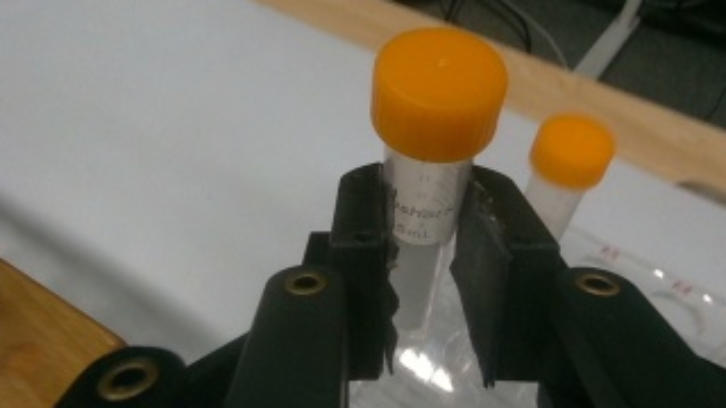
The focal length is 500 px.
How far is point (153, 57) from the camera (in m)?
0.350
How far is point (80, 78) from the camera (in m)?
0.333
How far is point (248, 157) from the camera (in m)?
0.291
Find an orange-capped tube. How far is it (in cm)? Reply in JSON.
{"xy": [572, 148], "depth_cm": 13.2}
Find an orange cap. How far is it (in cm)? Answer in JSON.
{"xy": [439, 69], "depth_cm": 6.1}
